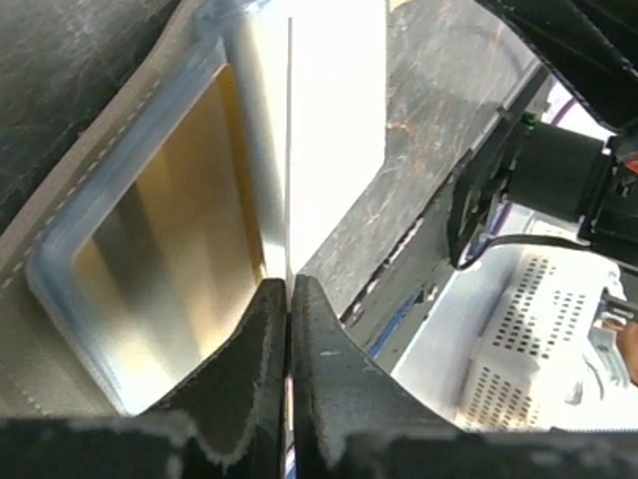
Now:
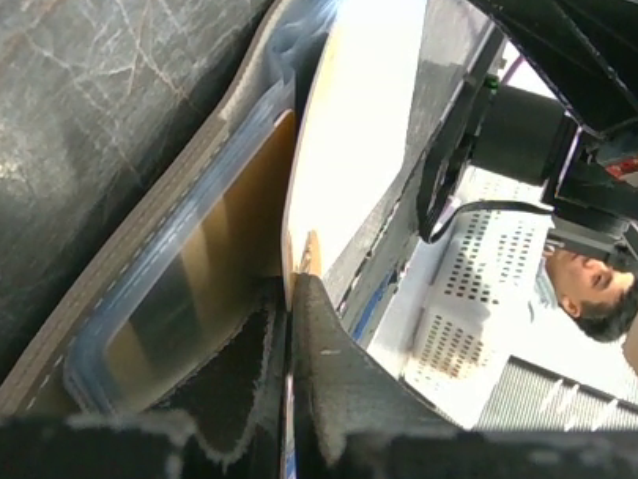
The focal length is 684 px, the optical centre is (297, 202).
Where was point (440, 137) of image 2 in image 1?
[470, 165]
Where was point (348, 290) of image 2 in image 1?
[361, 295]
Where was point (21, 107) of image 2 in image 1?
out of view
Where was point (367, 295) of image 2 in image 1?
[388, 309]
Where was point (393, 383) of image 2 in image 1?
on the gripper
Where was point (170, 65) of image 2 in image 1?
out of view
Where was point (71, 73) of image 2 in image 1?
out of view
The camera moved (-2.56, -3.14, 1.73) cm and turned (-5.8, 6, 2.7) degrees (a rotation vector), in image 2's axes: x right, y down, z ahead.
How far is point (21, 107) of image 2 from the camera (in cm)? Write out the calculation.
In image 1: out of view, so can't triangulate
Depth by eye ~ 7.4 cm
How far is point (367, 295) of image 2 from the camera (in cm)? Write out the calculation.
In image 1: (388, 309)
Lens distortion: small
Corrected for the turn = (388, 309) rotated by (5.8, -6, -2.7) degrees = (318, 236)
Disparity in y = 236 - 295 = -59 px
Pixels from centre = 236 - 202 = 34 px
Depth = (focal length * move down - pixels from centre * move ahead) / disparity = (684 * (-3.14) - 34 * 1.73) / (-59) = (-2147.76 - 58.82) / (-59) = -2206.58 / (-59) = 37.4 cm
